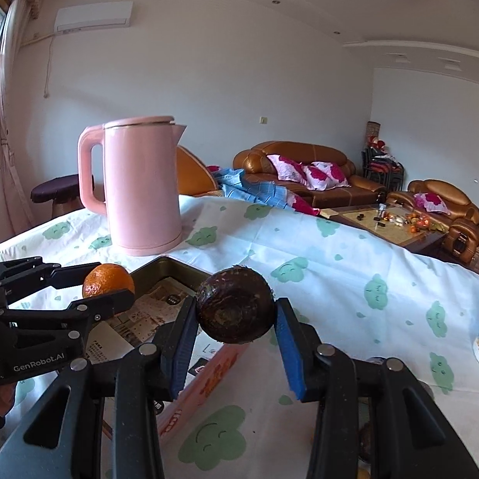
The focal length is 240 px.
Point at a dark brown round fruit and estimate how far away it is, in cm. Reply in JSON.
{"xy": [235, 311], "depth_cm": 10.8}
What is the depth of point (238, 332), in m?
0.11
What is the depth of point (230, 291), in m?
0.11
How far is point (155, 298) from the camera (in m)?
0.29
